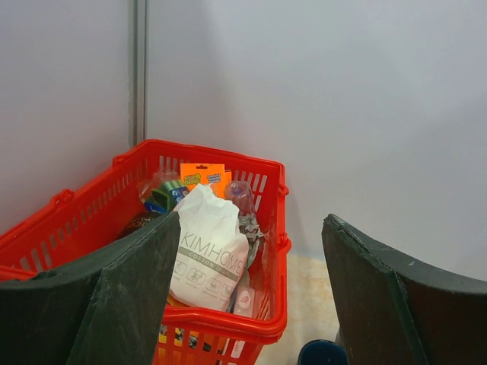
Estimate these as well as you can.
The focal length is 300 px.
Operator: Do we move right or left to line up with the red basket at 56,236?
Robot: Left
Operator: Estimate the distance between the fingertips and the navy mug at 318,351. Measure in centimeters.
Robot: 38.8 cm
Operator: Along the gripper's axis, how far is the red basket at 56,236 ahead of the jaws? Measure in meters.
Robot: 0.113 m
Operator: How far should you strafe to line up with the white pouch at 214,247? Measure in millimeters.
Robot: Left by 47 mm
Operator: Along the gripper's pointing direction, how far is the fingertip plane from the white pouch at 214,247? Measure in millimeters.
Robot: 112 mm
